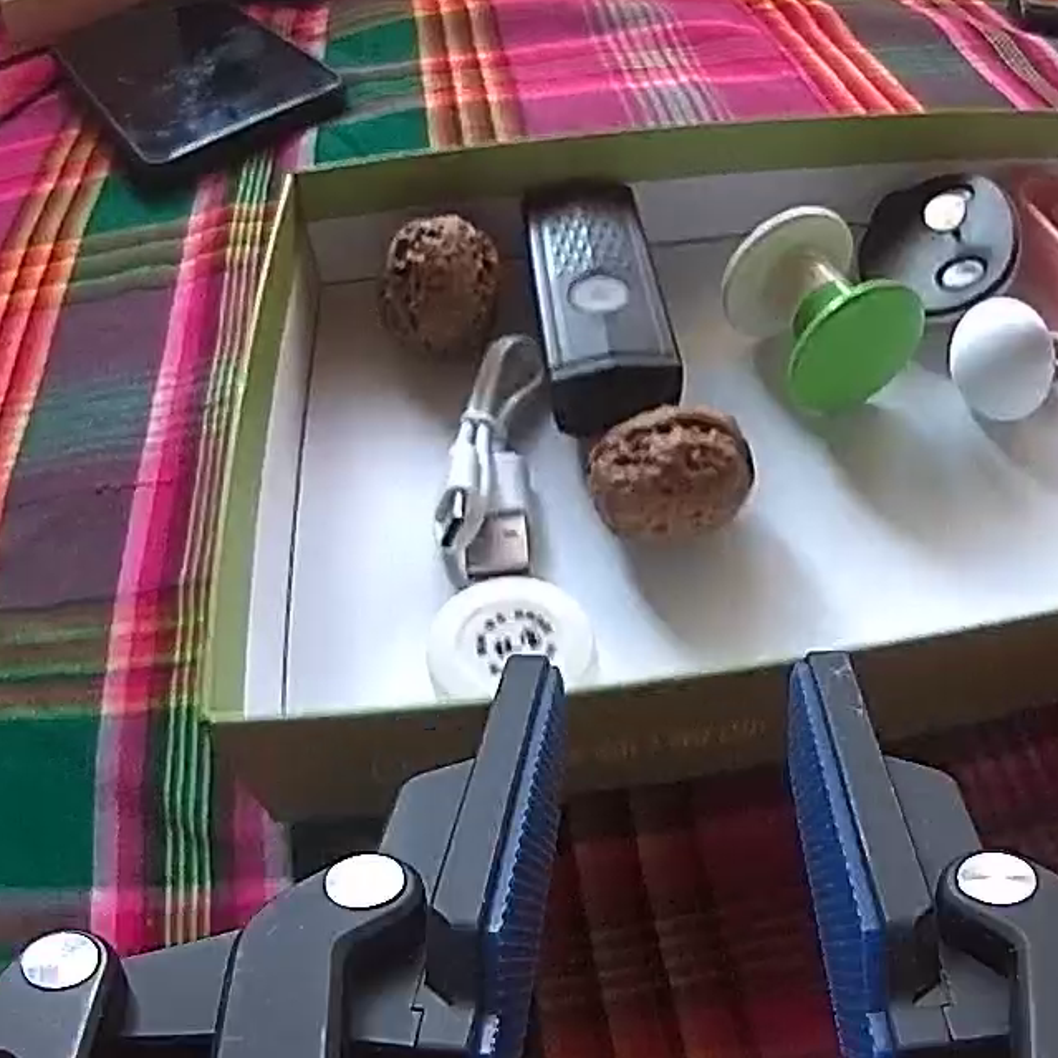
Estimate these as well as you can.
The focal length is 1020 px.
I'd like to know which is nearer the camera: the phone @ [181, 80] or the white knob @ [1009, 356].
The white knob.
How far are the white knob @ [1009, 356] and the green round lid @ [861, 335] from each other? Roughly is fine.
Approximately 3 cm.
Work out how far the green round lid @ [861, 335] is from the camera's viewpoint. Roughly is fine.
Approximately 20 cm.
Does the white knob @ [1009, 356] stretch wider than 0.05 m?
No.
